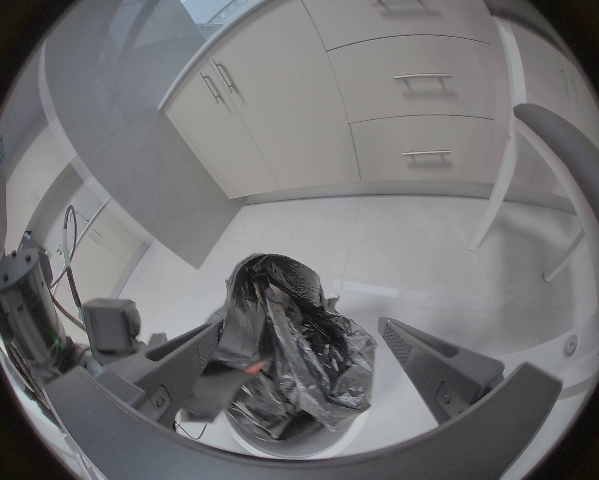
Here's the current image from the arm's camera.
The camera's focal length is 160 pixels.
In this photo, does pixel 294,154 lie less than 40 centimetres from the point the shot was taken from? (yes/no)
no
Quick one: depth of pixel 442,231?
43.4 centimetres
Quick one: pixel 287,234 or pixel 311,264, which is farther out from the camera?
pixel 287,234
